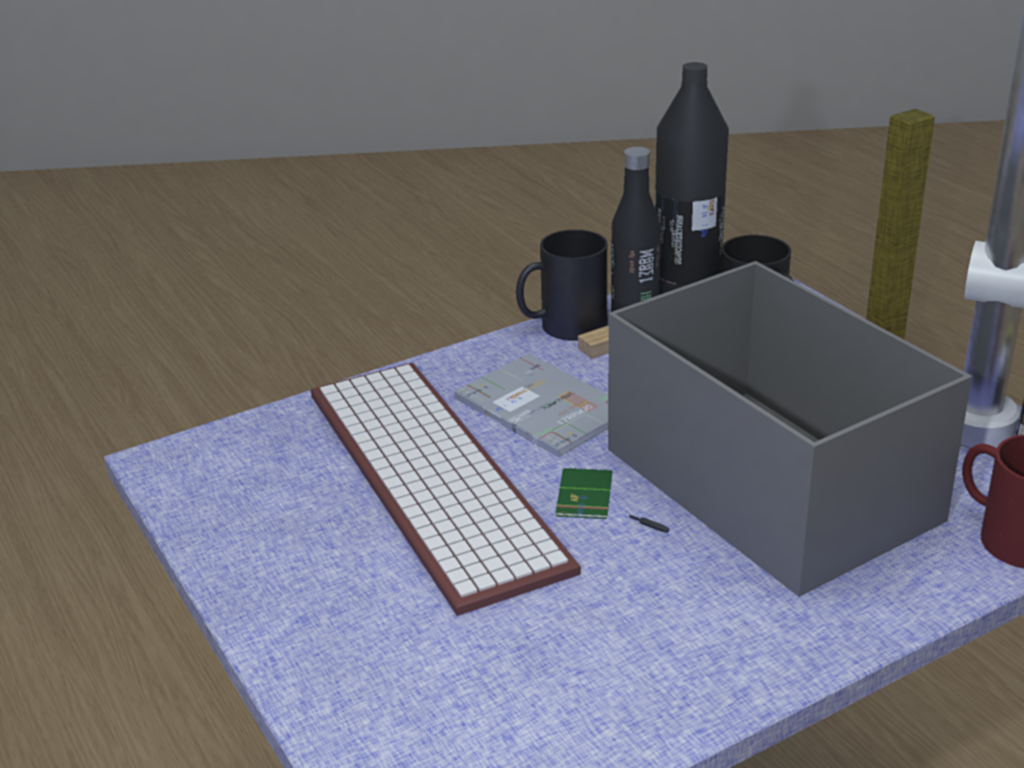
**Estimate how far from the lens the book at x=539, y=404 is. Give it in feet.**
5.1 ft.

**ok so the surface at x=525, y=306 and the keyboard at x=443, y=489, which one is further away from the camera in this shot**
The surface at x=525, y=306.

**How far from the camera would you say the surface at x=687, y=112 is, in feet?**
5.3 ft.

**What's the z-distance of the surface at x=356, y=118 from the camera, in feet?**
14.8 ft.

**I need to know which is nearer the camera, the mug at x=570, y=284 or the surface at x=706, y=514.**
The surface at x=706, y=514.

